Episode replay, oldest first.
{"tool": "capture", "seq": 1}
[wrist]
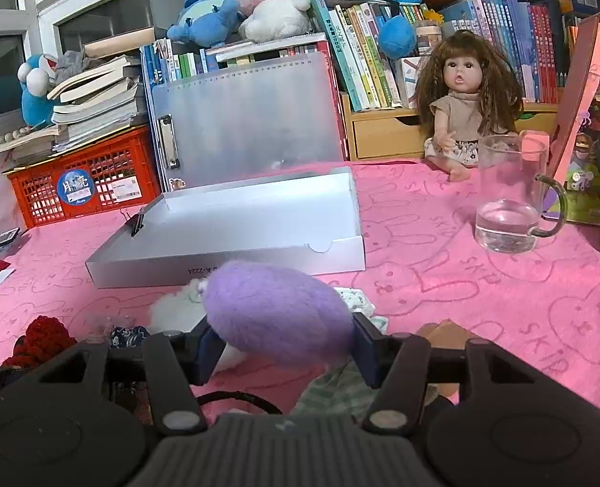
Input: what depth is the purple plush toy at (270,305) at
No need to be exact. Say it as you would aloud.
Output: Eleven centimetres.
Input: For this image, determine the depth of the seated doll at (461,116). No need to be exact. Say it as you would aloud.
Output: Fifty-two centimetres.
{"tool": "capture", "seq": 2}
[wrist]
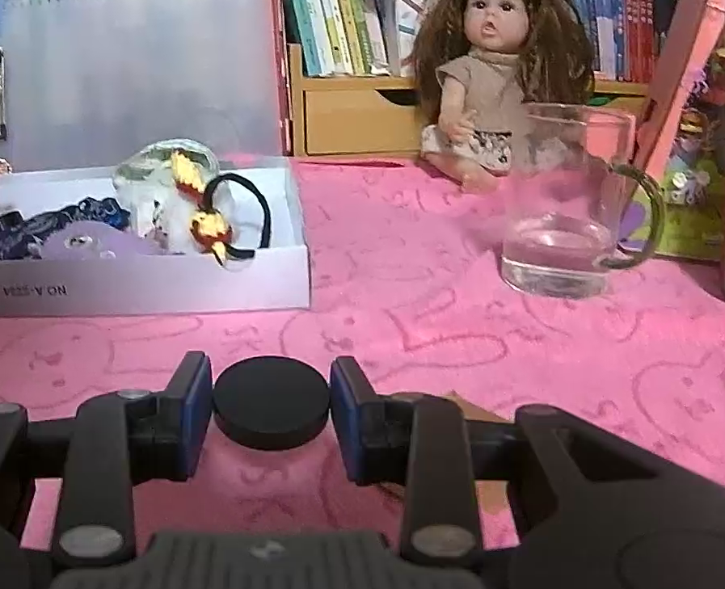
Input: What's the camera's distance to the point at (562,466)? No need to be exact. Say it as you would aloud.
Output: Eight centimetres.
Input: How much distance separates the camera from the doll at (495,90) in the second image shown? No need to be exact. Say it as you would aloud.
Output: Fifty-seven centimetres.
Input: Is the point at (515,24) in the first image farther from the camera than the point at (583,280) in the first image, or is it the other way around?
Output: The point at (515,24) in the first image.
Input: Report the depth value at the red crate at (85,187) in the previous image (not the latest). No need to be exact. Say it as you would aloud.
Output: Sixty-three centimetres.
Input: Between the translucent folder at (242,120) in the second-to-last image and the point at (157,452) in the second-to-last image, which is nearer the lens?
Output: The point at (157,452) in the second-to-last image.
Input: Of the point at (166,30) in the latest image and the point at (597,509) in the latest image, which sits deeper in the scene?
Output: The point at (166,30) in the latest image.
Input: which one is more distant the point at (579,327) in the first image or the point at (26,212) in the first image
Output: The point at (26,212) in the first image.
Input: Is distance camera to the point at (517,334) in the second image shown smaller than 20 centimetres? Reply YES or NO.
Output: NO.
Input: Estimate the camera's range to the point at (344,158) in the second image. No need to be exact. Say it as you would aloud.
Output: Sixty-five centimetres.
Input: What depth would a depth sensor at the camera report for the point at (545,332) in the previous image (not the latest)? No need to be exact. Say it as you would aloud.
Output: Twenty-one centimetres.
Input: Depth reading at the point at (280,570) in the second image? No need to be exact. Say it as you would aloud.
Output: Six centimetres.
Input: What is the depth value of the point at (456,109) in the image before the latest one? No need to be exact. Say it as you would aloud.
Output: Fifty-one centimetres.
